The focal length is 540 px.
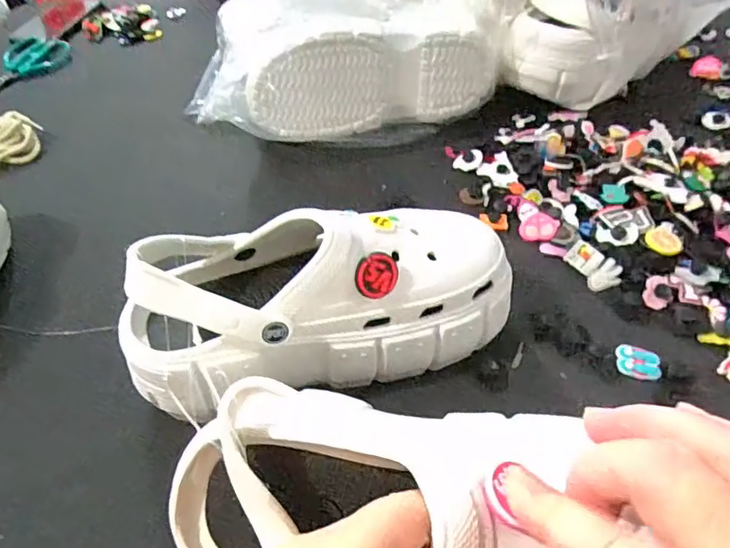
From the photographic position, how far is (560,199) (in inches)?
19.11

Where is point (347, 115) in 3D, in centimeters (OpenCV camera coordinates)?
(-1.9, -16.5, 56.2)

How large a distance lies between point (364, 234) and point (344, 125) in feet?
0.939

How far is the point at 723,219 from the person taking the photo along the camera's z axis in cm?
45.2

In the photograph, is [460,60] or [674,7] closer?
[460,60]

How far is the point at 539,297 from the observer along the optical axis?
0.422 metres

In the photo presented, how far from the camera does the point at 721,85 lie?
638 millimetres

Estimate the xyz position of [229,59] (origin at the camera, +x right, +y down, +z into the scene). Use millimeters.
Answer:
(-132, -209, 517)

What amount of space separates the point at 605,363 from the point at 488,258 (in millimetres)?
116

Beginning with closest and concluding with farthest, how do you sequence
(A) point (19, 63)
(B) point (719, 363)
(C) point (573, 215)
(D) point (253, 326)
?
(D) point (253, 326)
(B) point (719, 363)
(C) point (573, 215)
(A) point (19, 63)

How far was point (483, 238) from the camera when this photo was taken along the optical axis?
0.356 metres

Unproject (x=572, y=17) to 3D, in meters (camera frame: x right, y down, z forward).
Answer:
(0.207, -0.256, 0.558)

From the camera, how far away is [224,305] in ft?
0.954

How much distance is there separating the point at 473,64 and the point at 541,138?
0.330 feet

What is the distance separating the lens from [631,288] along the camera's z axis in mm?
424

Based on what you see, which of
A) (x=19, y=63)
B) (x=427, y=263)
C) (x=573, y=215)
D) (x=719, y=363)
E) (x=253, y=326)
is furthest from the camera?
(x=19, y=63)

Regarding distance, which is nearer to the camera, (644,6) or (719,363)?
(719,363)

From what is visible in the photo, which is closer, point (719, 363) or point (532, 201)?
point (719, 363)

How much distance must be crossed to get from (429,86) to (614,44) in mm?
169

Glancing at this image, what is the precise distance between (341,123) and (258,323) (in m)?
0.328

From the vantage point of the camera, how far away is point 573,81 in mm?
555

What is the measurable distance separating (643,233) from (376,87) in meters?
0.280

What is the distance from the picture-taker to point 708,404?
360 millimetres
